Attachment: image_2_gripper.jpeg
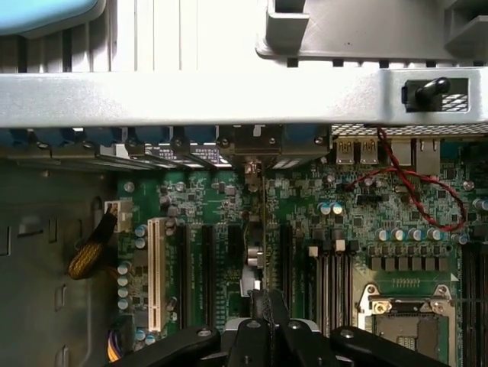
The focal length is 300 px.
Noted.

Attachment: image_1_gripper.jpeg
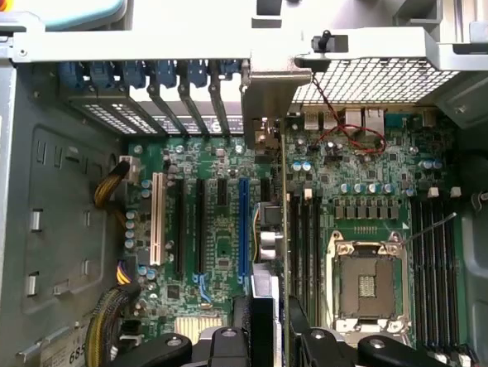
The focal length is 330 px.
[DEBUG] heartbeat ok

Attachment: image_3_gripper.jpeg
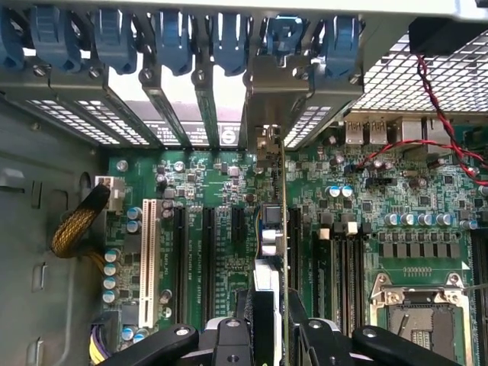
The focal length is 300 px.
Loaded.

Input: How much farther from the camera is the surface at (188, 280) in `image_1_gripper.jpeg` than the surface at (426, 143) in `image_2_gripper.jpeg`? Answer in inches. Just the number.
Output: 4.0
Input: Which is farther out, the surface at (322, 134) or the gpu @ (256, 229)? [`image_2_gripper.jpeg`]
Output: gpu @ (256, 229)
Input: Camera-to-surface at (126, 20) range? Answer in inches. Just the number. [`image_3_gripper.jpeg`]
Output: 4.0
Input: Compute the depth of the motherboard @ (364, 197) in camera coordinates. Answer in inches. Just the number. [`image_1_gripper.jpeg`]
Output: 12.4
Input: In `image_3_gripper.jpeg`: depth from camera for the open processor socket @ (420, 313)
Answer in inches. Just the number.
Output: 8.7
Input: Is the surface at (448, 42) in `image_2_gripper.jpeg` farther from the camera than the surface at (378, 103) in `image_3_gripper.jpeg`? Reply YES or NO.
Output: YES
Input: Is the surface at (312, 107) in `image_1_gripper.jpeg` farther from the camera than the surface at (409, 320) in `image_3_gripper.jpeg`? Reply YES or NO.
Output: YES
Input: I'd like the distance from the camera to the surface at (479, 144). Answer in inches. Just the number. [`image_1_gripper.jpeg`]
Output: 11.2
